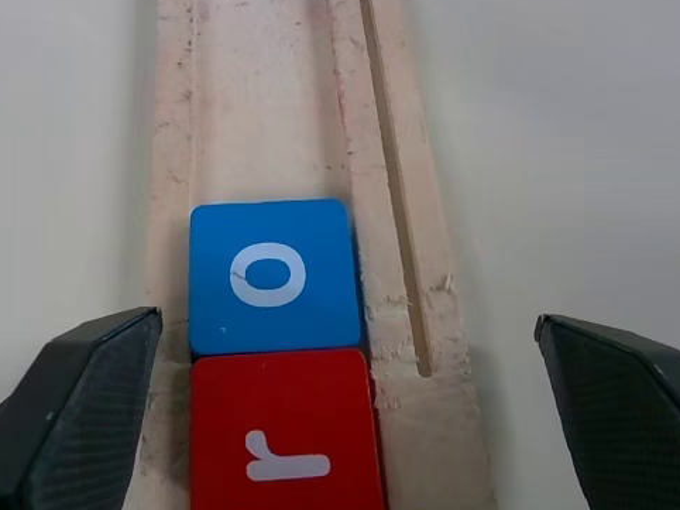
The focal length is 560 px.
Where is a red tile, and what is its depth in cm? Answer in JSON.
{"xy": [299, 407], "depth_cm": 9.3}
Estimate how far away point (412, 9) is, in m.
0.155
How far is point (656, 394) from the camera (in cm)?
6.9
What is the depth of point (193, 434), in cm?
9.1
